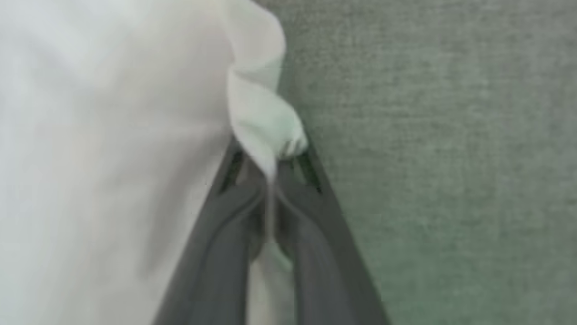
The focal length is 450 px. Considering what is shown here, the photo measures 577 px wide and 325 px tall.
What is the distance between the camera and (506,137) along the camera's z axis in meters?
0.096

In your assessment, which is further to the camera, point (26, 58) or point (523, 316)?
point (523, 316)

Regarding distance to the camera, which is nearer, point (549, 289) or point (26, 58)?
point (26, 58)

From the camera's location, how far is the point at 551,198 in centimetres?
10.0

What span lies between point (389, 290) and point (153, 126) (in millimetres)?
63

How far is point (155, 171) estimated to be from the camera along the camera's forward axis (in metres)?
0.094

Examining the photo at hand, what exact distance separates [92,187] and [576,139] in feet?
0.340

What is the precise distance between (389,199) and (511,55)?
1.53 inches

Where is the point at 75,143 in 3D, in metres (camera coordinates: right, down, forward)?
(-0.044, -0.004, 0.090)

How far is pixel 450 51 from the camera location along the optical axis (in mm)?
91

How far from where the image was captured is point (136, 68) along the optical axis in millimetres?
86

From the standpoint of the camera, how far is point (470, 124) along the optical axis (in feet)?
0.311

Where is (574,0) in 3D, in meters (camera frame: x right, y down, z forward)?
(0.059, -0.033, 0.090)

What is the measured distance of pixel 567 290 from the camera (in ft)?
0.348

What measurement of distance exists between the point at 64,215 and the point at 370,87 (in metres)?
0.071

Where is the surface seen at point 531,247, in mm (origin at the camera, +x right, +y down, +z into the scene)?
(53, 18, 103)

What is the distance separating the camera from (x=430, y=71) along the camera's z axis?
91 mm

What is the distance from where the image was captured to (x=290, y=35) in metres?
0.088

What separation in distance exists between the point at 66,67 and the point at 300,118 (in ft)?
0.160

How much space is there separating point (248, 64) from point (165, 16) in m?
0.019
